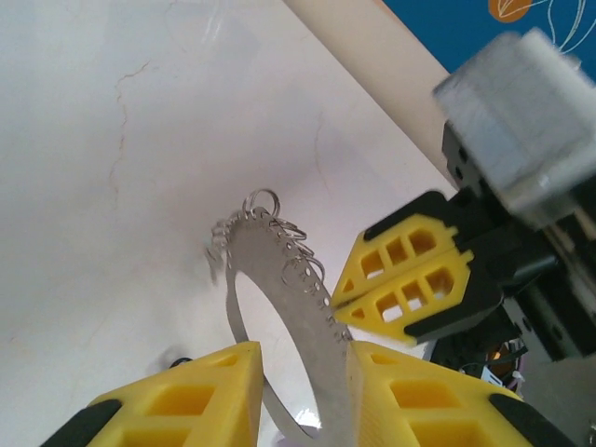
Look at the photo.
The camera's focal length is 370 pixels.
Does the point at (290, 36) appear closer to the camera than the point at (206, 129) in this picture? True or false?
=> False.
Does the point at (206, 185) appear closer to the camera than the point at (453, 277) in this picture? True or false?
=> False.
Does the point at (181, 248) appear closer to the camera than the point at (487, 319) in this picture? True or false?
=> True.
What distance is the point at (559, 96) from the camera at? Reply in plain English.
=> Around 8 centimetres.
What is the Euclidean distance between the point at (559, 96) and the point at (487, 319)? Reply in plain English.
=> Approximately 44 centimetres.
